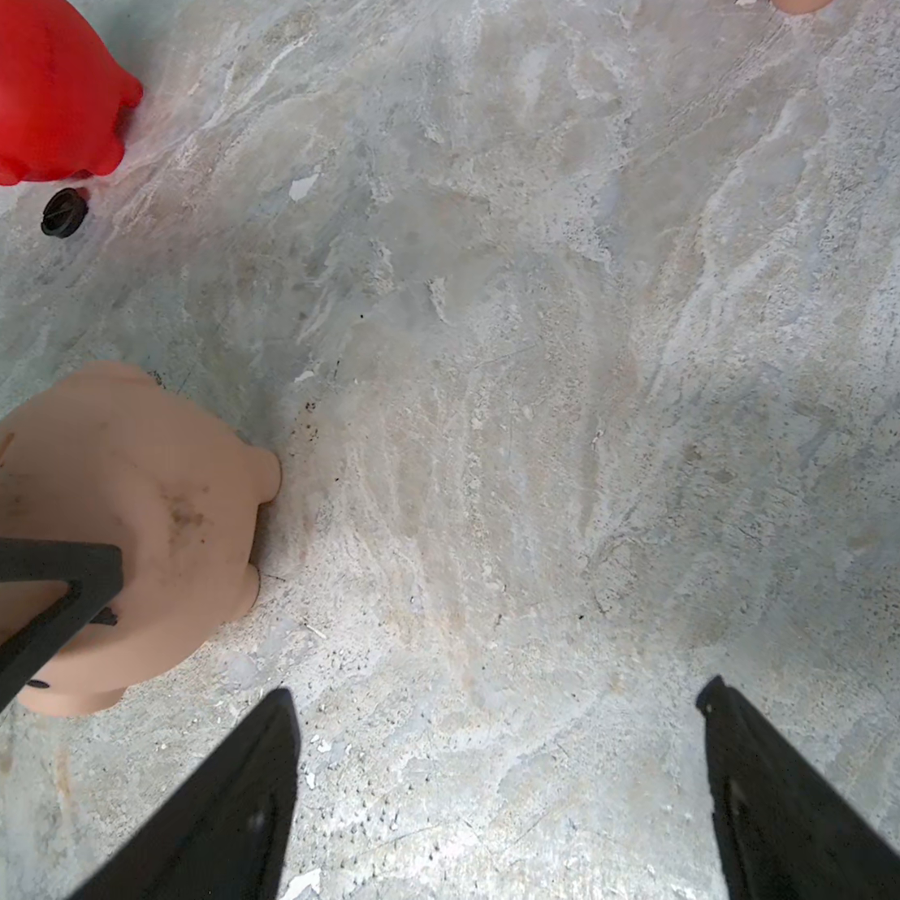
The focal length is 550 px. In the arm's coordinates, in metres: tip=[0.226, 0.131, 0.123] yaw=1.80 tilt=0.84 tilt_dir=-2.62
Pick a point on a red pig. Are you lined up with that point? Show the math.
Red pig: pixel (15, 85)
Going straight down, the gripper lands at: (591, 660)
Offset right in the image ≈ -0.310 m
Offset up in the image ≈ 0.284 m
Image right, in the arm's axes = (cos(yaw), sin(yaw)) = (cos(1.80), sin(1.80)) = (-0.227, 0.974)
Image up, in the arm's axes = (-sin(yaw), cos(yaw)) = (-0.974, -0.227)
Move = offset right × image right + offset up × image up = -0.310 × (-0.227, 0.974) + 0.284 × (-0.974, -0.227) = (-0.206, -0.366) m
Goal = tip + move = (0.226, 0.131) + (-0.206, -0.366) = (0.020, -0.235) m
Length of the move = √((-0.206)² + (-0.366)²) = 0.420 m
Lined up (within 0.02 m)? 0.420 ≥ 0.02, so no
